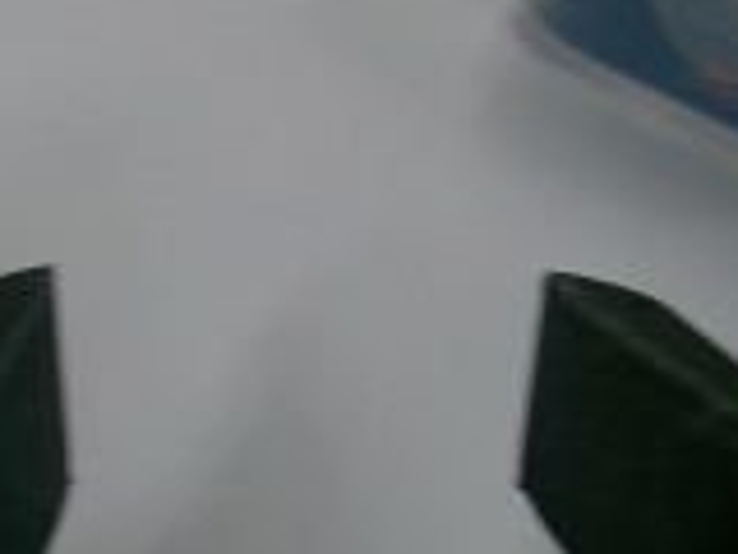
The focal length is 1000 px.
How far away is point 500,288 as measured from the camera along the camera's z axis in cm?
18.2

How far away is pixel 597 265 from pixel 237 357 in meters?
0.070

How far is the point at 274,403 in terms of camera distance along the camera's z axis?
0.159 m

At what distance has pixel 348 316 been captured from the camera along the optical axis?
0.562 feet

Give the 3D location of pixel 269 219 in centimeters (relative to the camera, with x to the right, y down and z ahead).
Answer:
(-1.8, -1.0, 17.9)

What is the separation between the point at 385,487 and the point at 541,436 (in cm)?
5.1

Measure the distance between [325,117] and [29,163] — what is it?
5.6cm

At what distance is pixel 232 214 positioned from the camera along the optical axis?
0.584 feet

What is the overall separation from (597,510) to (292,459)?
0.218 ft

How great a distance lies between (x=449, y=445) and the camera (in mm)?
161

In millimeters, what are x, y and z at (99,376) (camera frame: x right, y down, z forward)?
(-43, 16, 154)

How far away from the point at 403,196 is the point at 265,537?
0.072 m

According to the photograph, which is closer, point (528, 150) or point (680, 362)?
point (680, 362)

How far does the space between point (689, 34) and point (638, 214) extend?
3.5cm

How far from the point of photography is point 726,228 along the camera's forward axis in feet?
0.662

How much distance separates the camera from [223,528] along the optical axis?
145 mm

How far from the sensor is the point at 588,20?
0.214 m

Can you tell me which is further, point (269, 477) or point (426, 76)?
point (426, 76)

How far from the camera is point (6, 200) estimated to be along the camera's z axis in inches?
6.66

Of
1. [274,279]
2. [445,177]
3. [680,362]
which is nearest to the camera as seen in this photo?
[680,362]

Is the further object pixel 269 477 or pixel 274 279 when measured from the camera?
pixel 274 279

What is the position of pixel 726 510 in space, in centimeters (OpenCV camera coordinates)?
(2.7, 1.8, 7.9)

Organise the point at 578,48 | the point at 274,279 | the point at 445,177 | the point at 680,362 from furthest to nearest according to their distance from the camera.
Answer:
the point at 578,48
the point at 445,177
the point at 274,279
the point at 680,362
